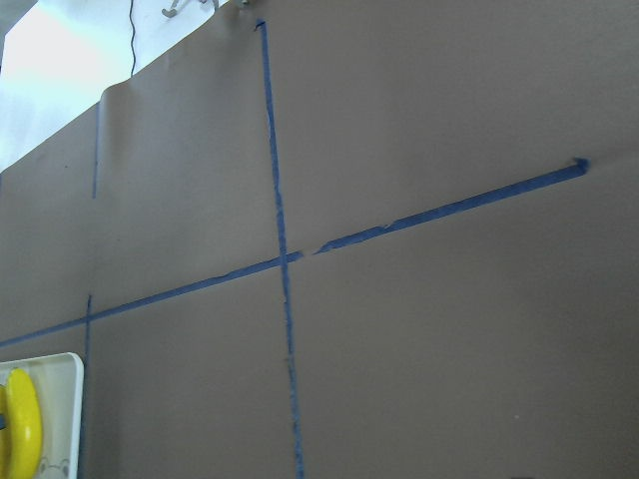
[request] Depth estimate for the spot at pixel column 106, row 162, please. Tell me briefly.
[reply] The spot at pixel column 106, row 162 has a depth from the camera of 790 millimeters.
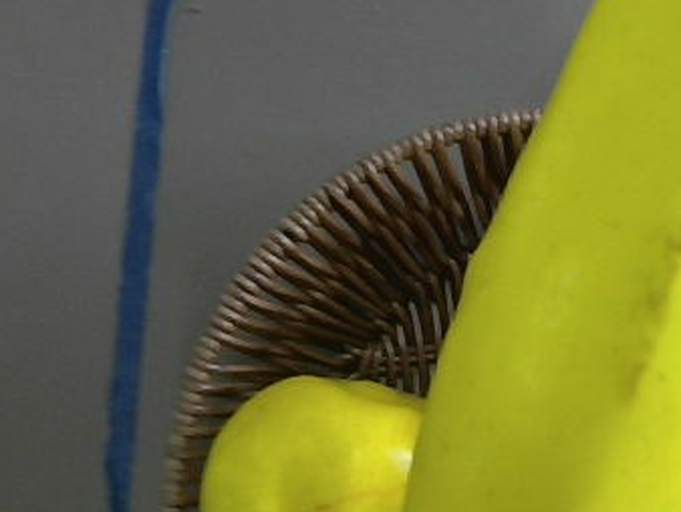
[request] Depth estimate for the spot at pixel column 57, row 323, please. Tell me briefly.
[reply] The spot at pixel column 57, row 323 has a depth from the camera of 329 millimeters.
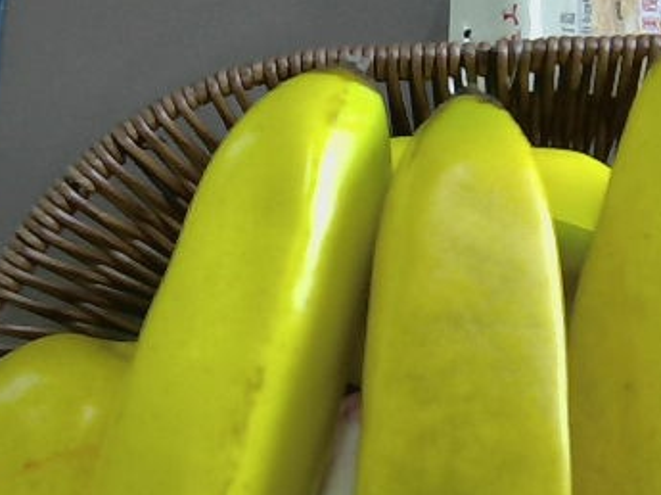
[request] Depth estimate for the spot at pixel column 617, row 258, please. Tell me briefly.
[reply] The spot at pixel column 617, row 258 has a depth from the camera of 173 millimeters.
